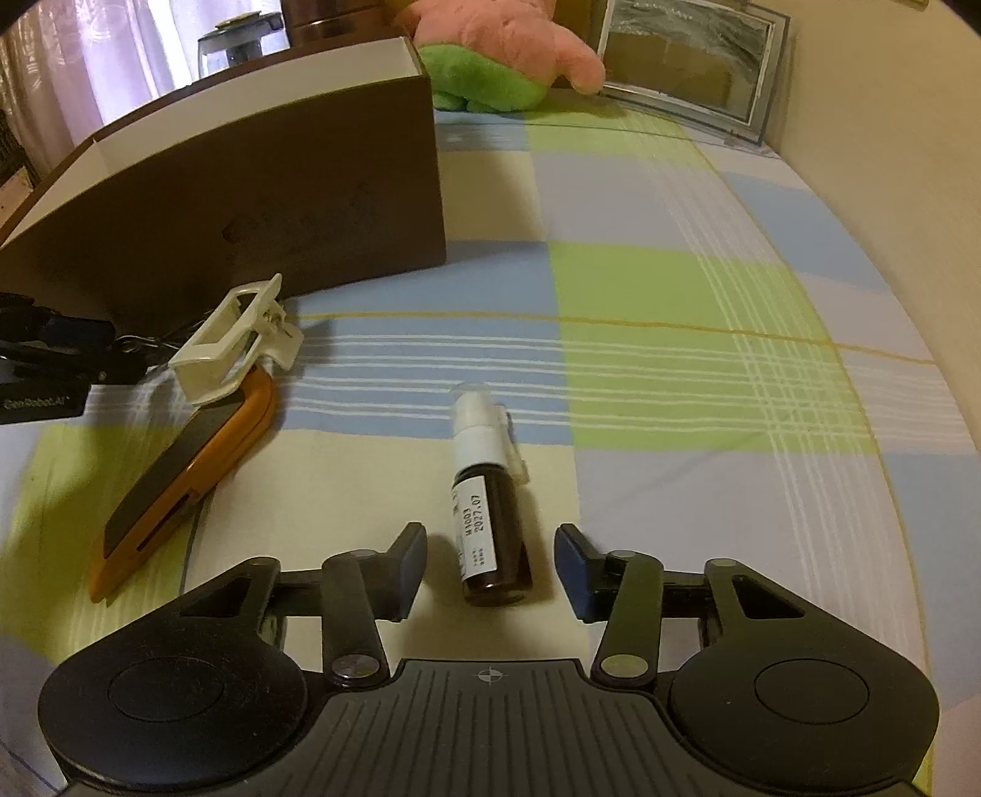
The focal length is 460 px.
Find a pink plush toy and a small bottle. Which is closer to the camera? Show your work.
Pink plush toy: at (488, 54), depth ≈ 33.2 cm
Small bottle: at (495, 571), depth ≈ 14.1 cm
Compare the depths: 14.1 < 33.2
Closer to the camera: small bottle
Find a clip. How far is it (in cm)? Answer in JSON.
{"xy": [216, 358], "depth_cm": 17.5}
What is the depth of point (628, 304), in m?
0.241
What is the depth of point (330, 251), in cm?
23.4
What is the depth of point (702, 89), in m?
0.365
